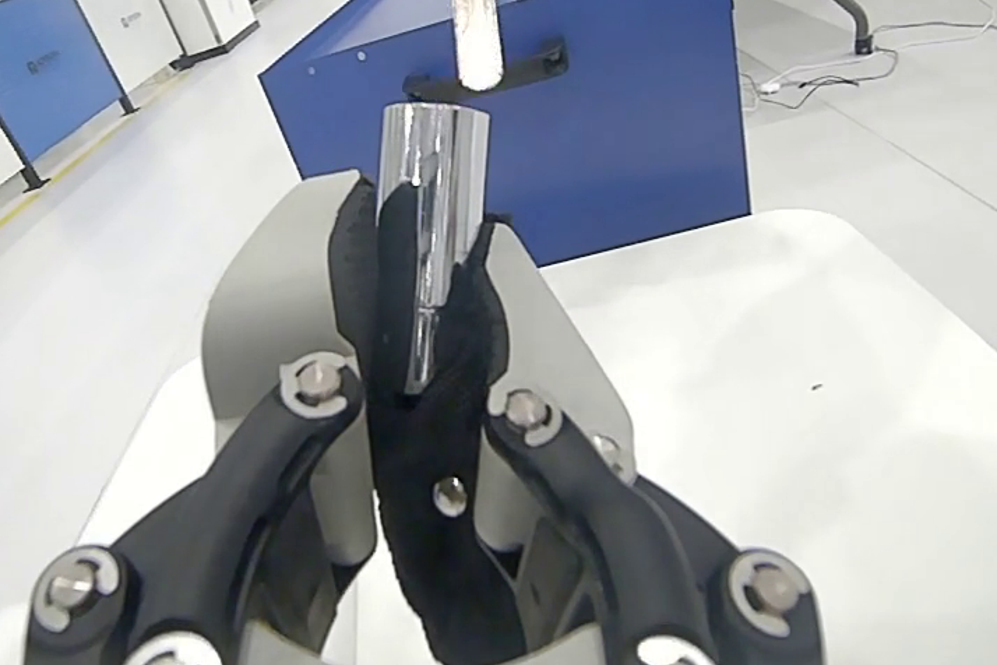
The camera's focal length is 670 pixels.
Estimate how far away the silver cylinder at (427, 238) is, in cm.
11.7
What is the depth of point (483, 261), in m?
0.117
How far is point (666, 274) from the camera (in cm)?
53.1
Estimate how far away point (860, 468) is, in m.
0.337
